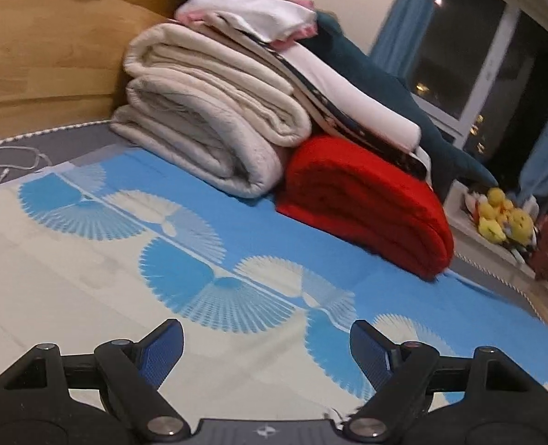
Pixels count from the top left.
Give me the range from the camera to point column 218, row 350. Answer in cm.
about 43.6 cm
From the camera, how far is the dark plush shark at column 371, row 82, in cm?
about 104.0 cm
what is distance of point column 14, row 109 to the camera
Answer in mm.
about 625 mm
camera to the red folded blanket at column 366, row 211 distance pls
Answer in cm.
about 94.7 cm
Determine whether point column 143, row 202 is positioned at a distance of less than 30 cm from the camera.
no
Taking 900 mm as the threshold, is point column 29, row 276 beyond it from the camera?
no
